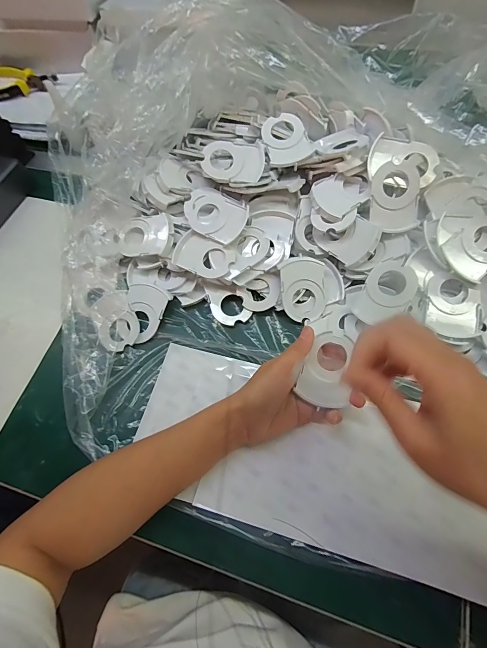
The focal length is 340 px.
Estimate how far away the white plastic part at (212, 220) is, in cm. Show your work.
Edge pixels: (185, 202), (243, 230)
Real size ≈ 8.4 cm
Size in the image = √((243 − 185)² + (230 − 202)²) = 64 px
Distance = focal length × real size / size in the image = 340 × 8.4 / 64 = 44.6 cm
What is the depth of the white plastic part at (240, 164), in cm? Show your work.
Edge pixels: (199, 163), (264, 168)
Real size ≈ 8.3 cm
Size in the image = √((264 − 199)² + (168 − 163)²) = 65 px
Distance = focal length × real size / size in the image = 340 × 8.3 / 65 = 43.4 cm
